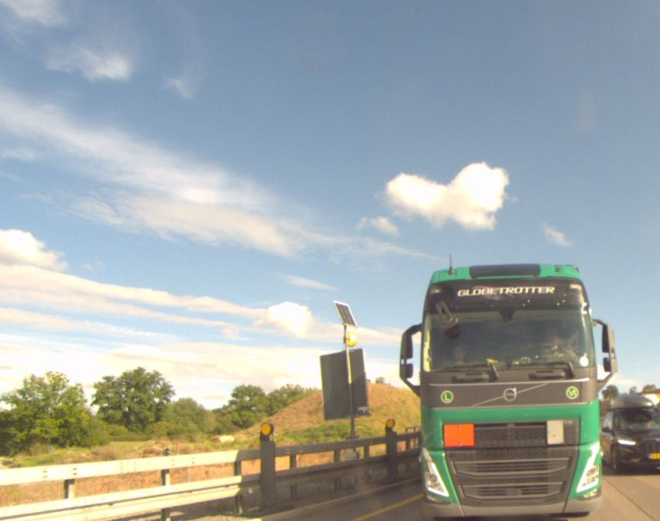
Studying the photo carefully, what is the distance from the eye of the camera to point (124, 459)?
8254 centimetres

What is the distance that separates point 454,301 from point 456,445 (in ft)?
6.15

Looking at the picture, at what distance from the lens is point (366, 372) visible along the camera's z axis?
13.7 meters

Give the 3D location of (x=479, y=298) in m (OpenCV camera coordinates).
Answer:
(1.91, 0.39, 7.41)

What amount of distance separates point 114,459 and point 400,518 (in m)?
83.1

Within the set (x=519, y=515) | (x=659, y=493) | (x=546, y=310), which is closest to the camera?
(x=519, y=515)

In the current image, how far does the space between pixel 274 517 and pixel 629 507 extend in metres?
5.92

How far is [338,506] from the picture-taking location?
10.3 m

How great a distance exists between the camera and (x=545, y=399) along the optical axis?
723 centimetres

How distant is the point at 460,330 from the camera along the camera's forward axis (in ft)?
24.8

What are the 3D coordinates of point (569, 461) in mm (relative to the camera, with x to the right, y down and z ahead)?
(3131, 2534, 6921)

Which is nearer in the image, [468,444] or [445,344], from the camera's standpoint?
[468,444]

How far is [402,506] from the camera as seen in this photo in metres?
10.4

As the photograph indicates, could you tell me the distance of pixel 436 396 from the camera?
710 centimetres

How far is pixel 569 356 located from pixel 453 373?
1944 millimetres

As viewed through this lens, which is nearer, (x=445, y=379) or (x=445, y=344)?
(x=445, y=379)

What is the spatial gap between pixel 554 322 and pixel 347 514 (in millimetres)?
5235

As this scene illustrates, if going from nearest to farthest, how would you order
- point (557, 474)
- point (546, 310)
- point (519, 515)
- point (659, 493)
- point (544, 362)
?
point (519, 515) < point (557, 474) < point (546, 310) < point (544, 362) < point (659, 493)

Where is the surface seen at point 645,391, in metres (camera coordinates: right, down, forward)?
(34.11, 12.83, 56.41)

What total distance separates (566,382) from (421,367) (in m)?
2.00

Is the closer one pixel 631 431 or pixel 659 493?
pixel 659 493

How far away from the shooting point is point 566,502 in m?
6.81

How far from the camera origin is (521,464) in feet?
21.5
